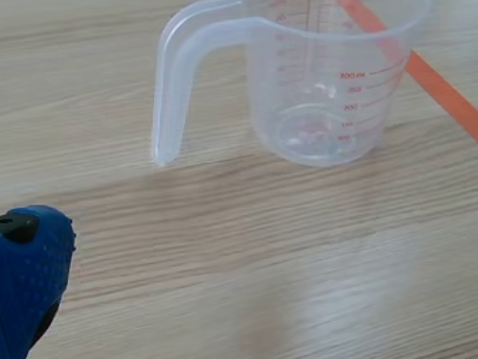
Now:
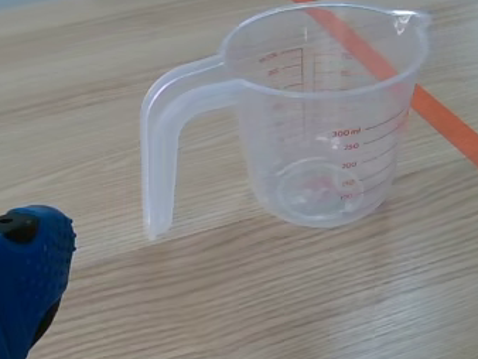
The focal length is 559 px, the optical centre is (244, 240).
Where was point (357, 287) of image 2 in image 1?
[347, 221]
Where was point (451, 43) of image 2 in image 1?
[440, 9]
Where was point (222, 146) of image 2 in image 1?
[223, 87]
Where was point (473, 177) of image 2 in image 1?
[454, 132]
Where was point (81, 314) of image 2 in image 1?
[93, 230]
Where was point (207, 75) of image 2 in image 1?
[226, 12]
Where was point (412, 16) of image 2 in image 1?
out of view
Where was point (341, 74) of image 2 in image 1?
[344, 25]
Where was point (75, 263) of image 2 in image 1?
[84, 184]
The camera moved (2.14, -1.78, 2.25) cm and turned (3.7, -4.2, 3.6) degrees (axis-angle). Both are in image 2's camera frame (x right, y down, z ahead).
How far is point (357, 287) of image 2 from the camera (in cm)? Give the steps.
Match in image 1: (347, 221)
Lens distortion: small
With the camera's turn undone = (347, 221) rotated by (-3.7, 4.2, -3.6) degrees = (390, 249)
Disparity in y = 249 - 287 = -38 px
Pixels from centre = 249 - 240 = 9 px
Depth = (focal length · move down - pixels from centre · move ahead) / disparity = (559 · (-1.78) - 9 · 2.25) / (-38) = (-995.02 - 20.25) / (-38) = -1015.27 / (-38) = 26.7 cm
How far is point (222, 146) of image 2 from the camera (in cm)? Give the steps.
Match in image 1: (223, 87)
Lens distortion: small
With the camera's turn undone = (223, 87) rotated by (-3.7, 4.2, -3.6) degrees = (256, 126)
Disparity in x = 256 - 222 = 34 px
Pixels from centre = 256 - 244 = 12 px
Depth = (focal length · move right - pixels from centre · move ahead) / disparity = (559 · 2.14 - 12 · 2.25) / 34 = (1196.26 - 27) / 34 = 1169.26 / 34 = 34.4 cm
